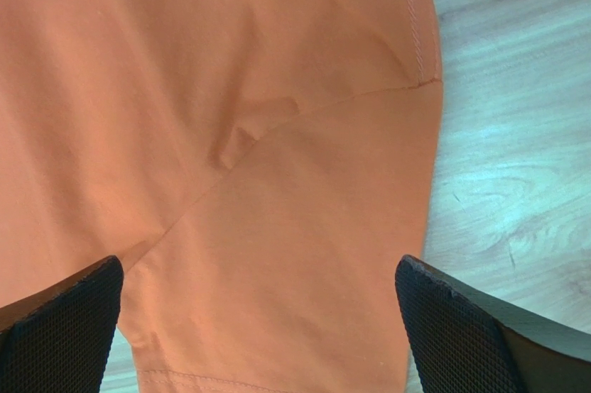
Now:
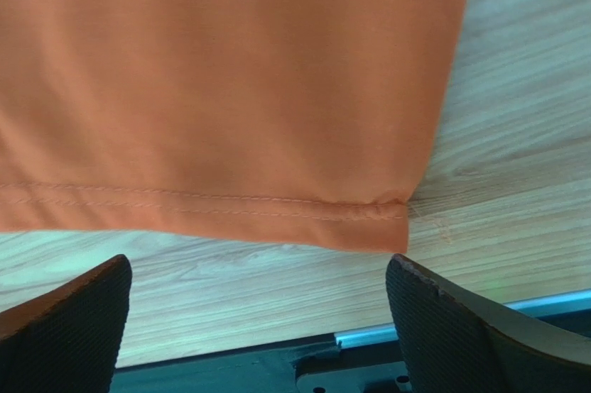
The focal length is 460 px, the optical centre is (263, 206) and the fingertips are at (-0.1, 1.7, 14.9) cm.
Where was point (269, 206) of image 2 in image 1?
out of view
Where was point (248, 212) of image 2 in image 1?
out of view
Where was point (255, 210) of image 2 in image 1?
out of view
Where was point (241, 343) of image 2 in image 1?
out of view
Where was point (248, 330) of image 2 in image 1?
out of view
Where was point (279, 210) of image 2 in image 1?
out of view
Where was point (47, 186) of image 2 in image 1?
[178, 374]
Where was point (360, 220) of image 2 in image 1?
out of view
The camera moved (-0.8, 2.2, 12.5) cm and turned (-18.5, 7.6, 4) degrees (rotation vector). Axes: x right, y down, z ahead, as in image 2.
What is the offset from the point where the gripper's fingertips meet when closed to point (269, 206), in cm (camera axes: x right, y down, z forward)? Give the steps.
Match in image 1: out of view, so can't triangulate
Estimated depth ≈ 16.7 cm
Right of the camera = (x - centre x) × depth / focal length = (269 - 263) × 16.7 / 460 = 0.2 cm
Down from the camera = (y - centre y) × depth / focal length = (206 - 206) × 16.7 / 460 = 0.0 cm
Offset = (right, down, depth) - fingertips = (0.2, 0.0, 16.7) - (-0.1, 1.7, 14.9) = (0.3, -1.7, 1.8) cm
If I closed now, would that point be between the fingertips? no
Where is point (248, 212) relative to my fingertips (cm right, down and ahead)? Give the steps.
Match in image 1: out of view, so can't triangulate
Estimated depth ≈ 16.9 cm
Right of the camera = (x - centre x) × depth / focal length = (248 - 263) × 16.9 / 460 = -0.6 cm
Down from the camera = (y - centre y) × depth / focal length = (212 - 206) × 16.9 / 460 = 0.2 cm
Offset = (right, down, depth) - fingertips = (-0.6, 0.2, 16.9) - (-0.1, 1.7, 14.9) = (-0.5, -1.5, 2.0) cm
If I closed now, would that point be between the fingertips? no
